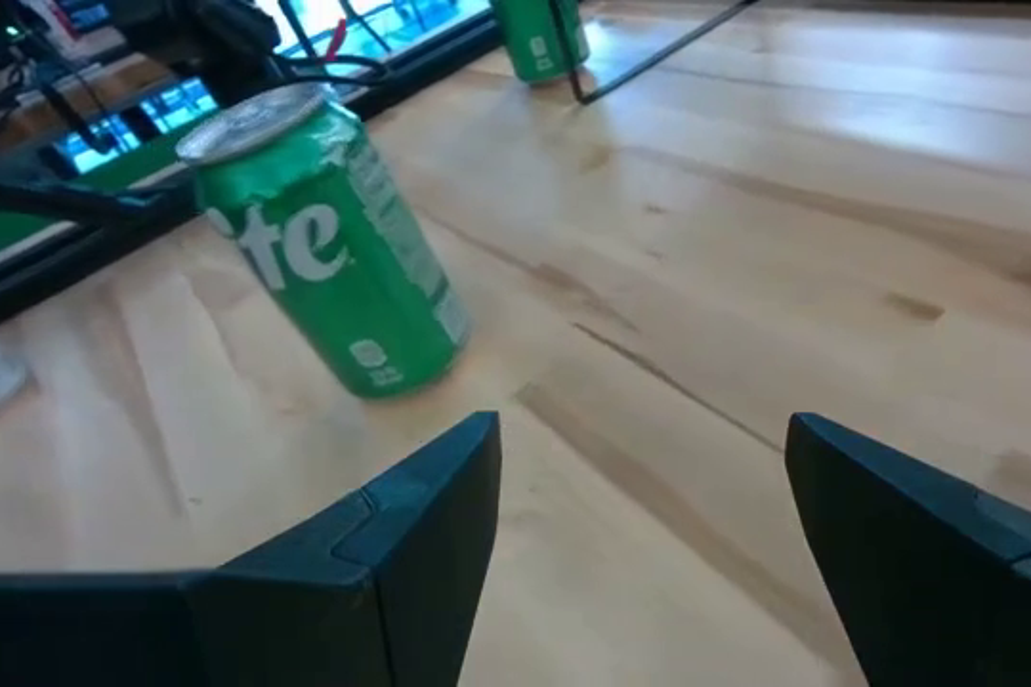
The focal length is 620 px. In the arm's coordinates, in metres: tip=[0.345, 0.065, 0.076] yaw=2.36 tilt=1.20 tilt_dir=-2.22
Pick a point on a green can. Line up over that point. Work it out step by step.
Green can: pixel (296, 191)
Spot straight below the gripper: (746, 640)
Error right in the image ≈ -0.113 m
Error up in the image ≈ 0.117 m
Image right, in the arm's axes = (cos(yaw), sin(yaw)) = (cos(2.36), sin(2.36)) = (-0.710, 0.704)
Image up, in the arm's axes = (-sin(yaw), cos(yaw)) = (-0.704, -0.710)
Move = error right × image right + error up × image up = -0.113 × (-0.710, 0.704) + 0.117 × (-0.704, -0.710) = (-0.002, -0.163) m
Target = tip + move = (0.345, 0.065) + (-0.002, -0.163) = (0.343, -0.098) m
Length of the move = √((-0.002)² + (-0.163)²) = 0.163 m
Lined up to begin with (within 0.02 m)? 0.163 ≥ 0.02, so no
